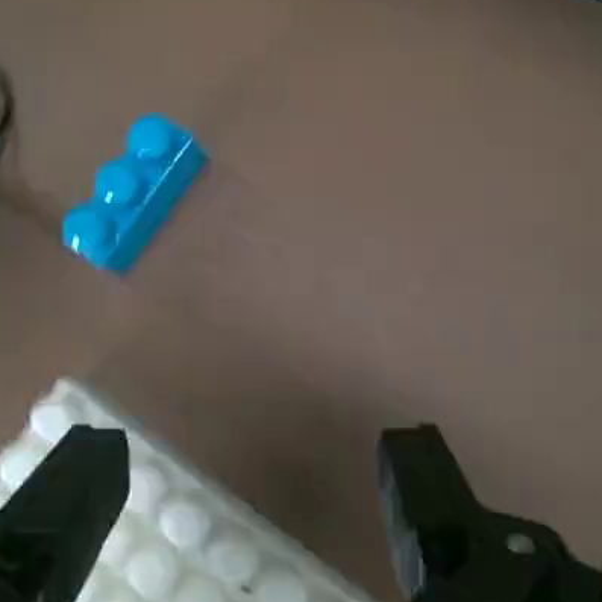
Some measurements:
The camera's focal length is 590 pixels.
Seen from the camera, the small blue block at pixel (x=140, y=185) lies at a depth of 34 centimetres.
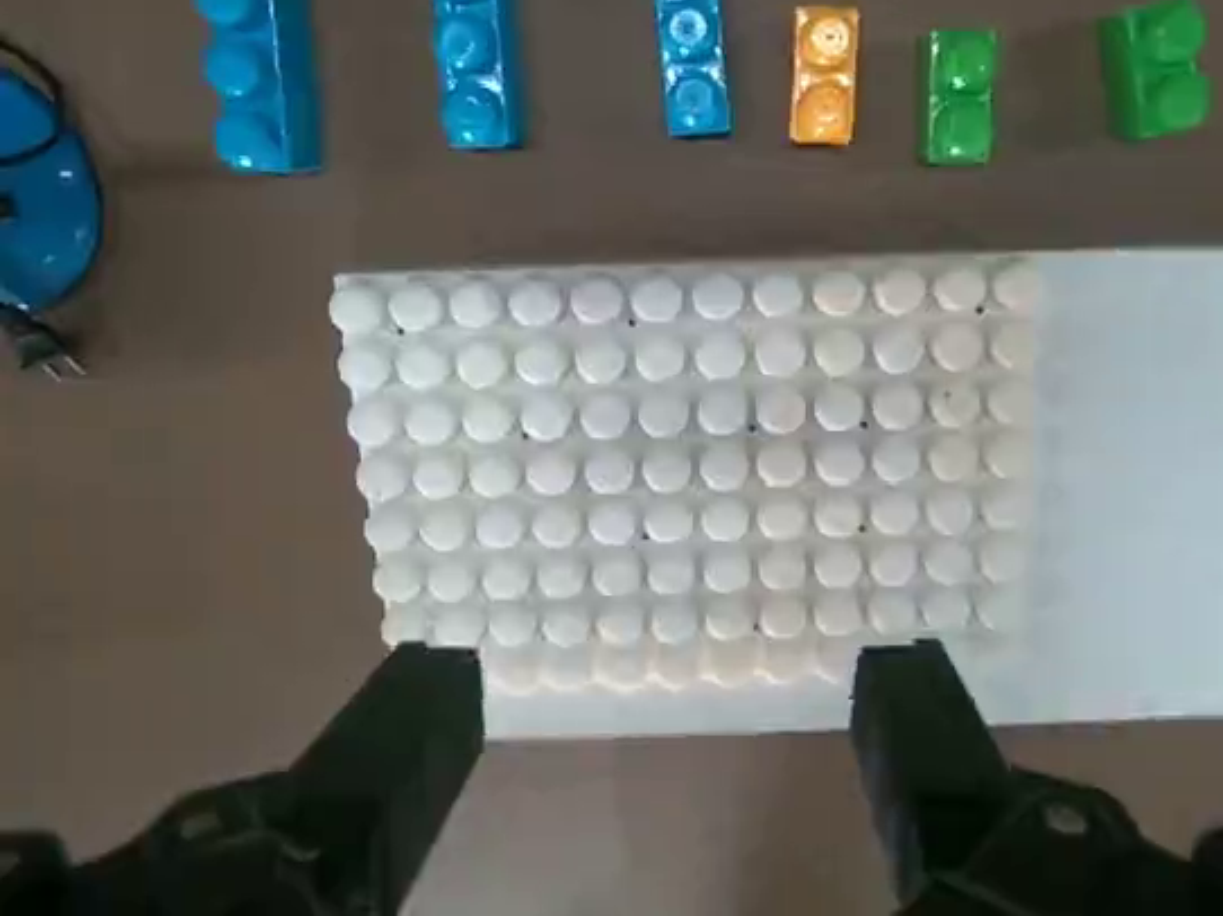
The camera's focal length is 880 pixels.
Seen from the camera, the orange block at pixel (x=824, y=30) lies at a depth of 40 centimetres.
